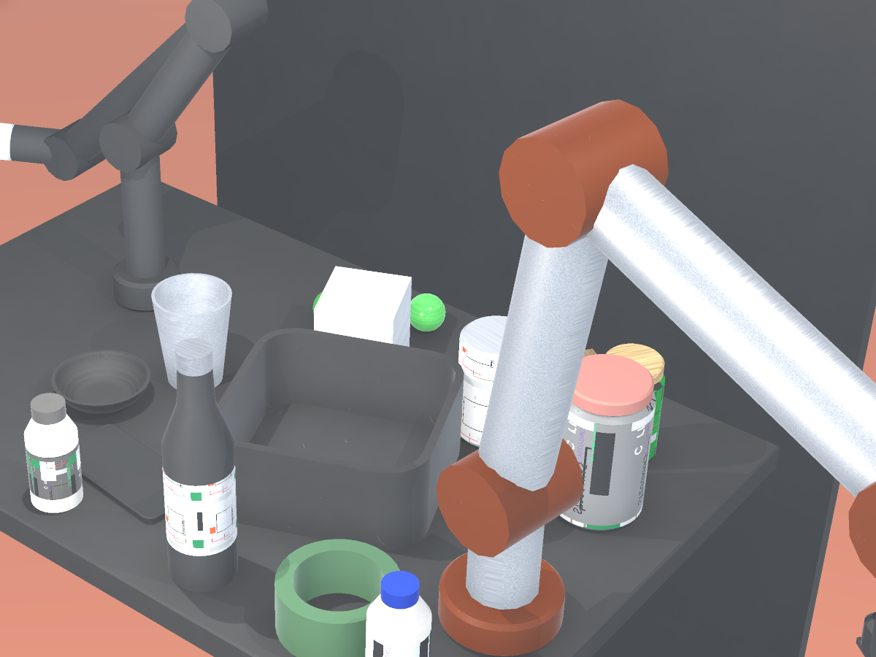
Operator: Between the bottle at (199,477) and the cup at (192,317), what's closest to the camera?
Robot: the bottle
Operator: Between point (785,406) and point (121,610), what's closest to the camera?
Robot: point (785,406)
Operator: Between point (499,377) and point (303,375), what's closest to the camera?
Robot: point (499,377)
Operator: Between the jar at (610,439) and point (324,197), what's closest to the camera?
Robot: the jar at (610,439)
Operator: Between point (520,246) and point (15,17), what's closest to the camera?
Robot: point (520,246)
